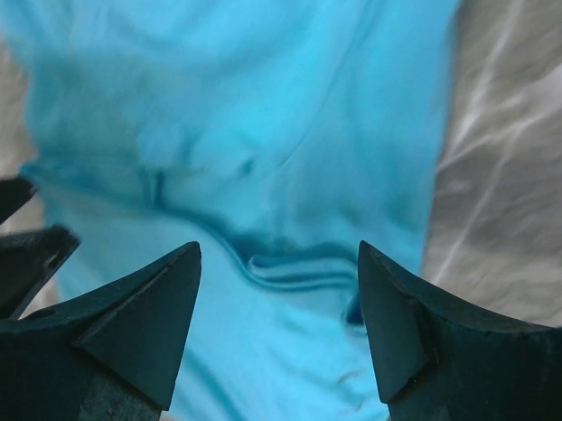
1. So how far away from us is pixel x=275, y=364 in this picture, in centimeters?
23.1 cm
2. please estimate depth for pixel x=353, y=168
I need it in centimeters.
16.5 cm
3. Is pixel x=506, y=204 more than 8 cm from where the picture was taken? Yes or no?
yes
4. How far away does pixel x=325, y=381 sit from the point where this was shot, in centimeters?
21.6 cm
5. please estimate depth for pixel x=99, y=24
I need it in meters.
0.194 m
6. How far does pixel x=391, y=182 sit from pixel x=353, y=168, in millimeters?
19 mm
